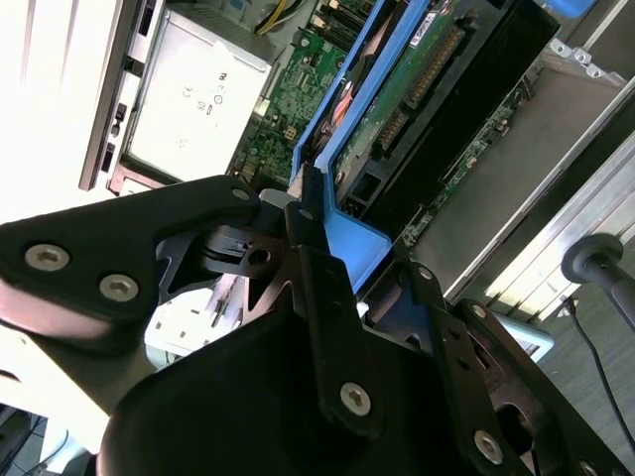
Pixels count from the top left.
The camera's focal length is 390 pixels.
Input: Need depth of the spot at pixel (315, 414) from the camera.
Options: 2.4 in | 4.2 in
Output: 2.4 in
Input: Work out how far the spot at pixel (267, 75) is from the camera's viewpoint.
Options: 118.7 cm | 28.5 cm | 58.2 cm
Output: 28.5 cm
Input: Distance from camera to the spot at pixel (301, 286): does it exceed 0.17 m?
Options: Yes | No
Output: No
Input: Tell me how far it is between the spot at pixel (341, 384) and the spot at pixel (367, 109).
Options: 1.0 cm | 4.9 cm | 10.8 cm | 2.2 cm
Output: 10.8 cm
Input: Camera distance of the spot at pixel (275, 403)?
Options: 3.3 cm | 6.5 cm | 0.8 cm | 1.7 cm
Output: 6.5 cm
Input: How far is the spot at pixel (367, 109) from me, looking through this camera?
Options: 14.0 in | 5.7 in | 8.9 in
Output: 5.7 in
